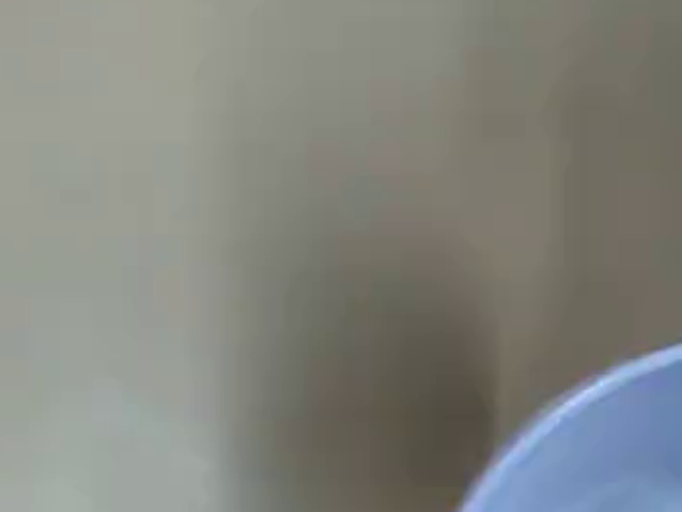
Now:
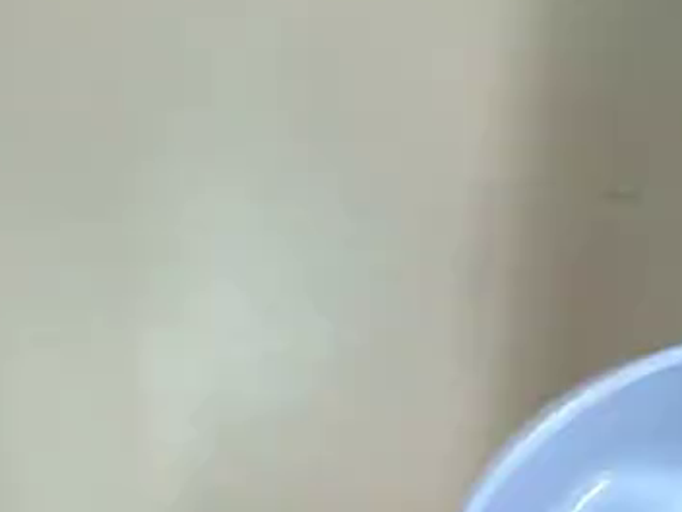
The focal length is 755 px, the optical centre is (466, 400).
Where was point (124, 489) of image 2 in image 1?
out of view
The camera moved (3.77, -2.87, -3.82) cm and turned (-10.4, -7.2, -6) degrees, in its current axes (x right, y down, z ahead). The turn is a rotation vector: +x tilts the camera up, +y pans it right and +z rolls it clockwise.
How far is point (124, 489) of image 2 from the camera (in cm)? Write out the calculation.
Same point in image 1: out of view, so can't triangulate
Estimated depth ≈ 32.0 cm
